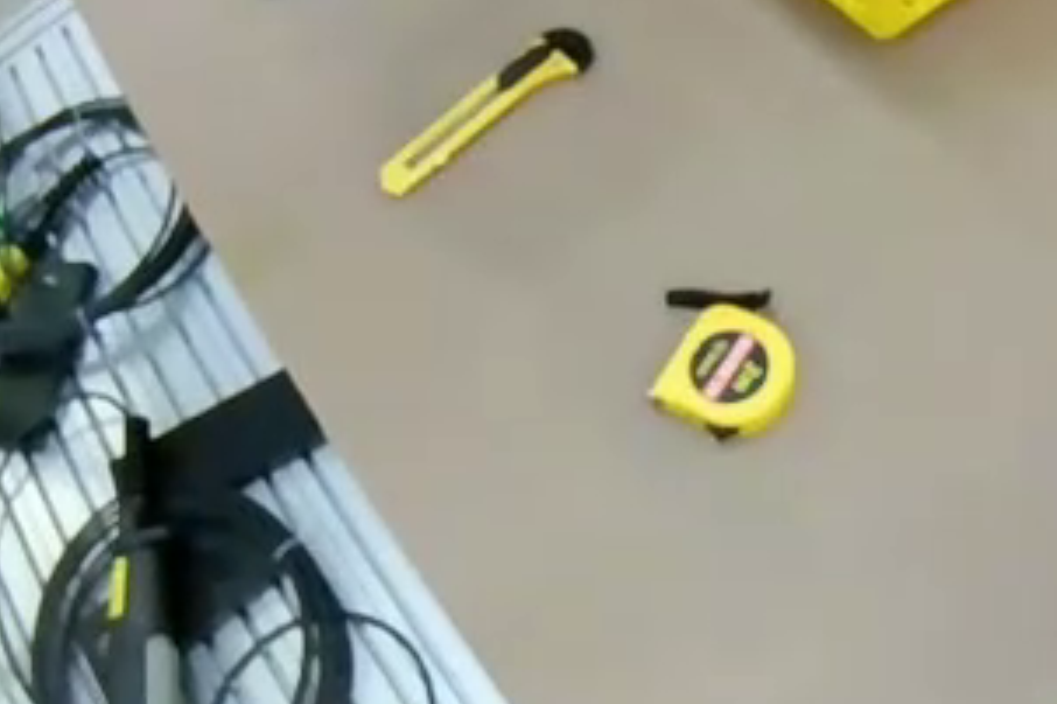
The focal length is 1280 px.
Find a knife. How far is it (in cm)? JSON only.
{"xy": [488, 110], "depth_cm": 71.8}
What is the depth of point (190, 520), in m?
0.82
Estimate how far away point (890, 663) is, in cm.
56.8
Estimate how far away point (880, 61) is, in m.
0.70
